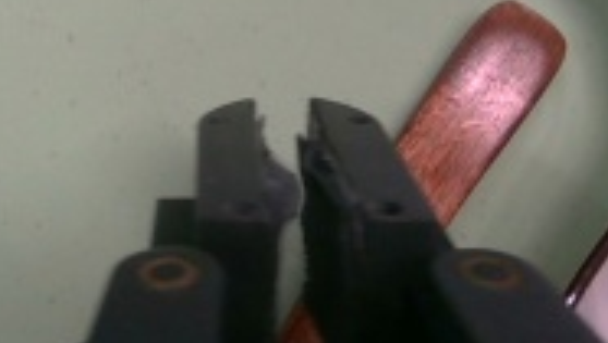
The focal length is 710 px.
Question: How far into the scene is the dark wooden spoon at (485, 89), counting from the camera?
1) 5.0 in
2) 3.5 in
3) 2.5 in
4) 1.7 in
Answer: 1) 5.0 in

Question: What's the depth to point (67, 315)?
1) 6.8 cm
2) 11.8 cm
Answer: 2) 11.8 cm

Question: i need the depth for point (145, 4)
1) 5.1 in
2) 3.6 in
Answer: 1) 5.1 in

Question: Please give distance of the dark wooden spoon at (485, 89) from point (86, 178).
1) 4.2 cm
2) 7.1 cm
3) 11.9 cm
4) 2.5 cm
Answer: 2) 7.1 cm

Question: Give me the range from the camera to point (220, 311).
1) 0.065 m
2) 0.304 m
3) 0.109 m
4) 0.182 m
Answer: 1) 0.065 m

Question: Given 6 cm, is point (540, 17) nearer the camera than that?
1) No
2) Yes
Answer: 1) No

